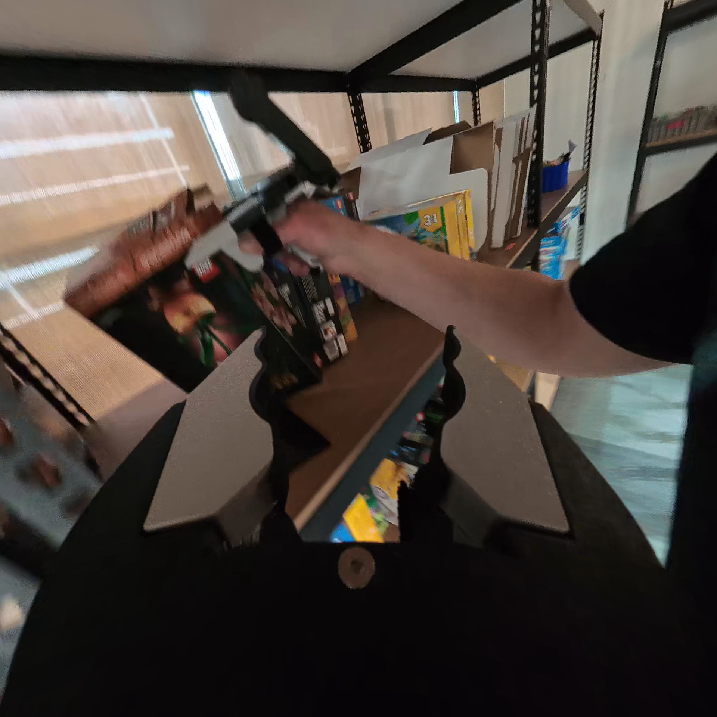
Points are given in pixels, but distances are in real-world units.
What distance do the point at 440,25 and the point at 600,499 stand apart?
1.255m

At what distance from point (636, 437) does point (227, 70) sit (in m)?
2.217

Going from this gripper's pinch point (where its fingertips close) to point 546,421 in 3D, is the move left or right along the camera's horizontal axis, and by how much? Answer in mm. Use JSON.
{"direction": "right", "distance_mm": 51}

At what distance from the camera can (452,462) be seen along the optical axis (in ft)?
0.231

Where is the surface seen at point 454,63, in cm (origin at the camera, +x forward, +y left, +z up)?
(129.0, -41.1, 126.6)

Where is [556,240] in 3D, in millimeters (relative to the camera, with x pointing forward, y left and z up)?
(1480, -975, 581)

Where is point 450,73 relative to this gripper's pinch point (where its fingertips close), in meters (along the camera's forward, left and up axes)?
(1.307, -0.446, 1.369)

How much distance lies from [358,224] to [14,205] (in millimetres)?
656

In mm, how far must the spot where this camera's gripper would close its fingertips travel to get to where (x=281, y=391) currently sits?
334

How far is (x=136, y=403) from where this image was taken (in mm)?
655

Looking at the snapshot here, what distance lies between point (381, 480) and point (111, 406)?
639 millimetres

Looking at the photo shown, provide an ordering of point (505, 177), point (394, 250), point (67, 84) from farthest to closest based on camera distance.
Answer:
point (505, 177)
point (67, 84)
point (394, 250)

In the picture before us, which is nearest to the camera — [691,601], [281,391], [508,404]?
[508,404]

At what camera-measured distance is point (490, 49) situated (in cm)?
122.7

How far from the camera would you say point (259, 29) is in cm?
63.5

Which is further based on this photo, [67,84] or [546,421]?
[67,84]

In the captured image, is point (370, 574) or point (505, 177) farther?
point (505, 177)

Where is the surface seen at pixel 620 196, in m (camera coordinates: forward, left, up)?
(2.345, -2.045, 1.265)

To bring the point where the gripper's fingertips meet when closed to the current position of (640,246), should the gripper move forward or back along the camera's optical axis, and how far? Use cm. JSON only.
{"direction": "forward", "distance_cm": 10.8}

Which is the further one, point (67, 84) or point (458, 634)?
point (67, 84)

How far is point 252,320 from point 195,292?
0.069 metres

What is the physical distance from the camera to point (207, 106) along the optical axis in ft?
2.513

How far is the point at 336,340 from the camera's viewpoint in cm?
56.6

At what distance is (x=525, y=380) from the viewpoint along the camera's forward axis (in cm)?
113.3

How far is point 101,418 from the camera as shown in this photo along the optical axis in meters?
0.642

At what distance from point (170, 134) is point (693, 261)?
3.179 feet

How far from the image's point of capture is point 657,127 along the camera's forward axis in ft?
6.095
